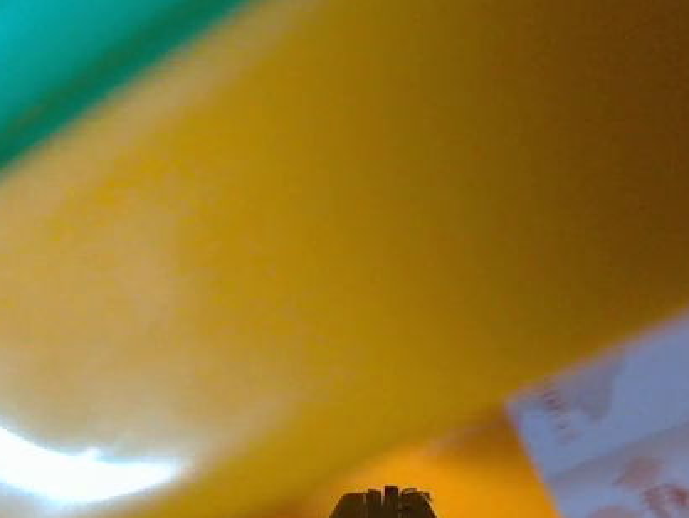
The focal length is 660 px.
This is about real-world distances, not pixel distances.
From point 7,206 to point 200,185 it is 2.8 centimetres.
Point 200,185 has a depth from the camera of 9.2 centimetres.
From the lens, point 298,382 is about 9.9 centimetres away.
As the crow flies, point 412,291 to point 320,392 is 2.1 centimetres.
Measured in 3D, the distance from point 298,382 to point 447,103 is 4.5 centimetres.
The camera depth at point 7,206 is 9.6 centimetres.
